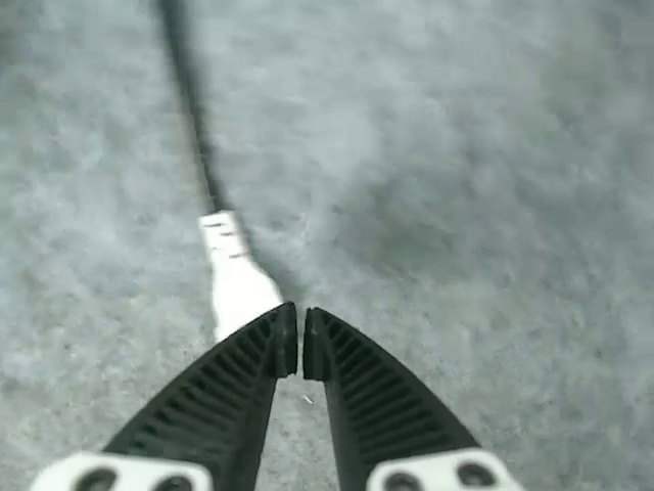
1. Report the depth value at the surface at (456, 78). Reply in plain English.
140 millimetres.
2. Report the depth value at the surface at (579, 361). Reply in plain English.
168 millimetres.
3. Report the depth value at the surface at (40, 309). Reply in plain English.
161 millimetres.
4. Report the depth value at the surface at (578, 217). Reply in plain English.
153 millimetres.
